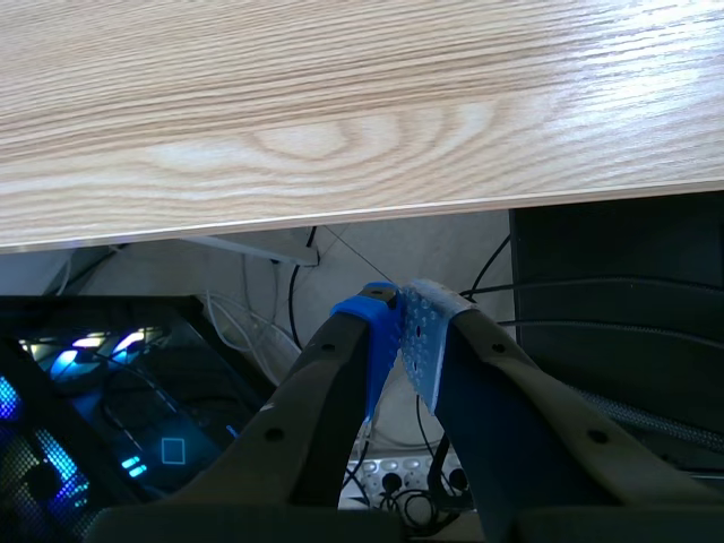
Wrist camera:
Given pixel (395, 76) and pixel (647, 205), the farther one from the lens is pixel (647, 205).
Of pixel (387, 359) and pixel (569, 249), the one sitting further away is pixel (569, 249).
In this photo, of pixel (540, 373) and pixel (342, 121), the more distant one is pixel (342, 121).
From where the picture was taken, pixel (167, 257) is about 40.6 in away.
Pixel (342, 121) lies at a distance from pixel (647, 205) of about 11.3 in.
